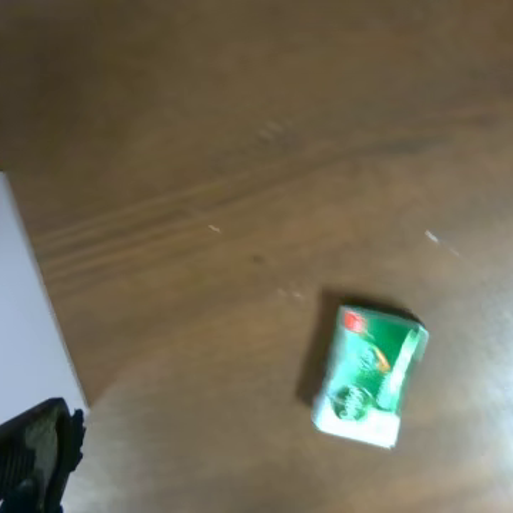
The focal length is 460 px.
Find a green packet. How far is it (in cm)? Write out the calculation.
Position in the image: (379, 339)
Edges: (353, 438), (385, 314)
Size in the image = √((385 - 353)² + (438 - 314)²) = 128 px
Actual size ≈ 8.7 cm
Depth = focal length × actual size / size in the image = 460 × 8.7 / 128 = 31.3 cm
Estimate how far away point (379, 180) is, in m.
0.32
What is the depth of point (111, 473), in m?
0.36
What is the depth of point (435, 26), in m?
0.30
